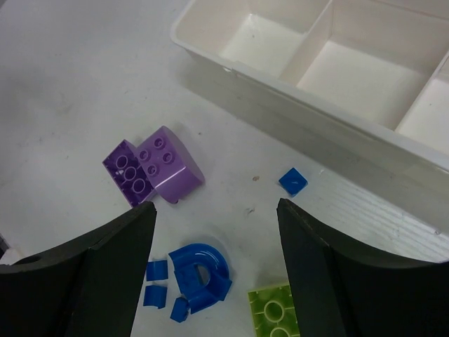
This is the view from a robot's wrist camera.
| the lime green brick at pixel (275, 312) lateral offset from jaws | 0.037 m to the right |
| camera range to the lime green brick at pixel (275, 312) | 0.181 m |
